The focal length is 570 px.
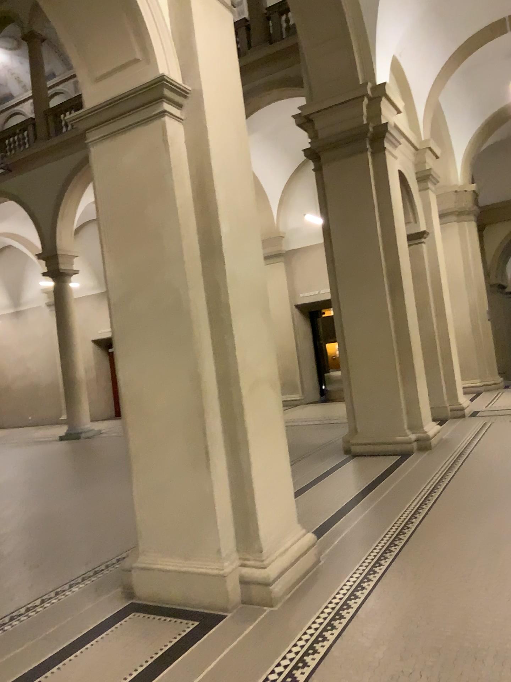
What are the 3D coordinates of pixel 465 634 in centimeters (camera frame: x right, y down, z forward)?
(102, 144, 273)

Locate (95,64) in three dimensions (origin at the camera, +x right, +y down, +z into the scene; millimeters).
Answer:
(-1034, -1757, 3703)

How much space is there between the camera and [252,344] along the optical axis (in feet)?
12.2

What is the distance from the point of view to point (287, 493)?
3.85m

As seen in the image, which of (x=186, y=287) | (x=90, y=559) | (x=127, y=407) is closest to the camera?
(x=186, y=287)

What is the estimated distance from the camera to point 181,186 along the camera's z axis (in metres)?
3.56

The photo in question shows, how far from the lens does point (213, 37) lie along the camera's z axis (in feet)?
12.5

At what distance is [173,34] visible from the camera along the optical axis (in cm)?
363

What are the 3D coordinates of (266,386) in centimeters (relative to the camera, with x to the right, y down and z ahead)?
(8, 35, 375)

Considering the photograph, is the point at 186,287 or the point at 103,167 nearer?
the point at 186,287

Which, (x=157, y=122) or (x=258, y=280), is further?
(x=258, y=280)

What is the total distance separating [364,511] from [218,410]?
1.93 m

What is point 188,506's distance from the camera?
3529 mm

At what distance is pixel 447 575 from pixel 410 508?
4.25 feet

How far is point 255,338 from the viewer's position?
12.3 feet

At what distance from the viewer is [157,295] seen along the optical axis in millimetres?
3566

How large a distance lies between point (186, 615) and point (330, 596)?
2.77 feet

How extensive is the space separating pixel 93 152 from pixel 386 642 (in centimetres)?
341

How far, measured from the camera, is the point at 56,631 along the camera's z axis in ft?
10.8

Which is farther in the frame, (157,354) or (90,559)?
(90,559)

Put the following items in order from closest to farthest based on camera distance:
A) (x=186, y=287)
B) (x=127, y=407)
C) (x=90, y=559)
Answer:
(x=186, y=287), (x=127, y=407), (x=90, y=559)

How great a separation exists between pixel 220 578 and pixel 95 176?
271 centimetres

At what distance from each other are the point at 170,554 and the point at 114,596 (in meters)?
0.52
